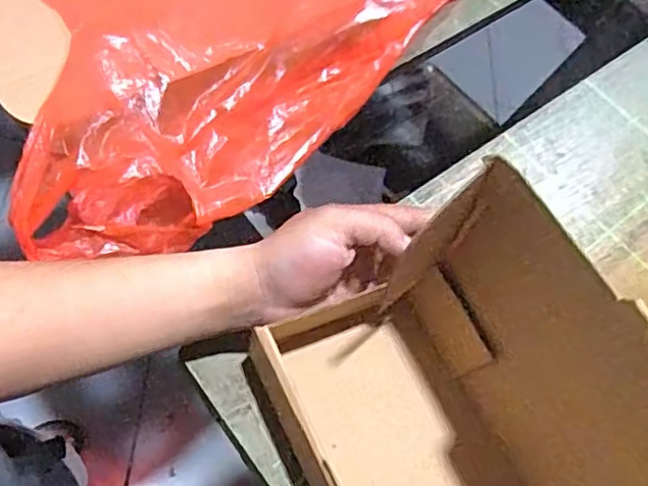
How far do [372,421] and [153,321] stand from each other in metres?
0.140

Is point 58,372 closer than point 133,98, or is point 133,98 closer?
point 58,372

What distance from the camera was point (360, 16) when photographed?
44.2 centimetres

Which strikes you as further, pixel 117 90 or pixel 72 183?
pixel 117 90

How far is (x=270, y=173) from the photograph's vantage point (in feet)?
1.367

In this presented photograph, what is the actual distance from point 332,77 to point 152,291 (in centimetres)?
21.0

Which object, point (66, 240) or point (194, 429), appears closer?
point (66, 240)

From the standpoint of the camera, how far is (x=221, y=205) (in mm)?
389

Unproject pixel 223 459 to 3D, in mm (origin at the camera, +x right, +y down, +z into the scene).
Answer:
(-202, 413, 1186)

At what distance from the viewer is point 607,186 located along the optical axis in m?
0.519

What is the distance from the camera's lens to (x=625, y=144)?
542 millimetres

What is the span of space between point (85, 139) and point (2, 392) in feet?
0.473

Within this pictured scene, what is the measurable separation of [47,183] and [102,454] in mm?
955

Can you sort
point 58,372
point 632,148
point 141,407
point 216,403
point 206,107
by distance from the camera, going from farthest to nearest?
point 141,407, point 632,148, point 206,107, point 216,403, point 58,372

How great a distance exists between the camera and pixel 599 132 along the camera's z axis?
53.9 cm

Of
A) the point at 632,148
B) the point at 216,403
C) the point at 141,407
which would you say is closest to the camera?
the point at 216,403

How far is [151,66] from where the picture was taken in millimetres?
380

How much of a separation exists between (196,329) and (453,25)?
1.170ft

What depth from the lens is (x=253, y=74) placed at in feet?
1.322

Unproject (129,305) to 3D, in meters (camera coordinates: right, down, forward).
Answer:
(-0.104, 0.033, 0.312)

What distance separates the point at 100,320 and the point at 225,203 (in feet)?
0.392

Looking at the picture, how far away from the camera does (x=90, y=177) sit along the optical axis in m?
0.329

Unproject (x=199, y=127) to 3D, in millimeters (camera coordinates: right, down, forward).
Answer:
(-83, -74, 390)
